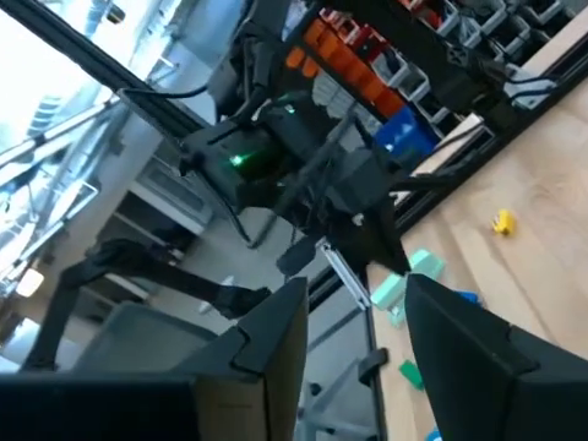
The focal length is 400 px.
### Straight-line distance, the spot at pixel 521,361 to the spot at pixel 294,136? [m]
roughly 0.32 m

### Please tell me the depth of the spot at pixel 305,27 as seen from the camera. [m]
roughly 2.40 m

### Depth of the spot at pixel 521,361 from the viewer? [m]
roughly 0.06 m

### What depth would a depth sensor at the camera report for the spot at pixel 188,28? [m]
roughly 4.89 m

